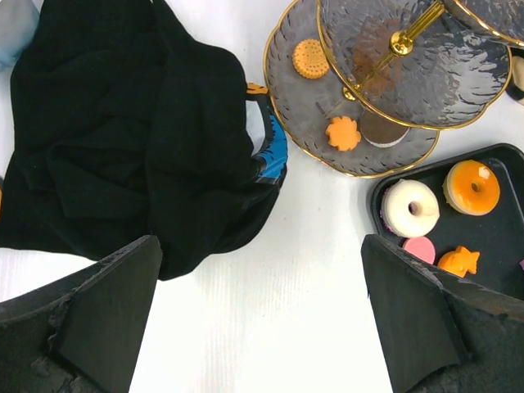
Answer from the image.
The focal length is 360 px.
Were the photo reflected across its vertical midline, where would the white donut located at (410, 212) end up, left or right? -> Left
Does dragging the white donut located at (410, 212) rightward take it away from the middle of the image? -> Yes
